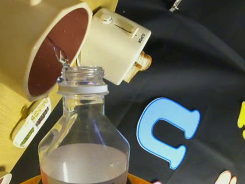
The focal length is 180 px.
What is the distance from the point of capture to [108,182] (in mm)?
94

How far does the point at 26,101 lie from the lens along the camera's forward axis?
13.45 inches

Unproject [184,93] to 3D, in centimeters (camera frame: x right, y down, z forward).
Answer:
(31.7, 0.6, 90.4)

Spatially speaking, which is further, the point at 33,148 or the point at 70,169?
the point at 33,148

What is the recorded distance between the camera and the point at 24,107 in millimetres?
339

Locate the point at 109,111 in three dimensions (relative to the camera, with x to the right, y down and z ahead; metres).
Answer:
(-0.054, 0.091, 0.776)

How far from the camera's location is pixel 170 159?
0.78 m

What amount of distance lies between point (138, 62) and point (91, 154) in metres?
0.44

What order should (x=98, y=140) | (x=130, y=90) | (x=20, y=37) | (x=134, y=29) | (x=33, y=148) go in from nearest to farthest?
(x=20, y=37), (x=98, y=140), (x=134, y=29), (x=33, y=148), (x=130, y=90)

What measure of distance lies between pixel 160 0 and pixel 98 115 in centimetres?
110.7

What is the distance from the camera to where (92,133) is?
10.1cm

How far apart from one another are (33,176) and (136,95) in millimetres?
596

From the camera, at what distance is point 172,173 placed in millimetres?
758

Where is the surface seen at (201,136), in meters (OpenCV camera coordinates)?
(0.413, 0.250, 0.857)

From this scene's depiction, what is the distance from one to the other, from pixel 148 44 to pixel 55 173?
935mm

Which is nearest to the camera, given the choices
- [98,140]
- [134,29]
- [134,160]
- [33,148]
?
[98,140]

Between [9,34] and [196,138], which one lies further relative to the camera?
[196,138]

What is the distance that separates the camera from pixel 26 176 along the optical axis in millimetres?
585

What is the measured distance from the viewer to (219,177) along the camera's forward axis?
0.82 m

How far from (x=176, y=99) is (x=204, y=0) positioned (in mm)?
672

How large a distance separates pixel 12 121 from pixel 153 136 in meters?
0.62

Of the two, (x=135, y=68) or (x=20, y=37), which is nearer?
(x=20, y=37)

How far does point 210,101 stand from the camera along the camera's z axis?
3.075 feet
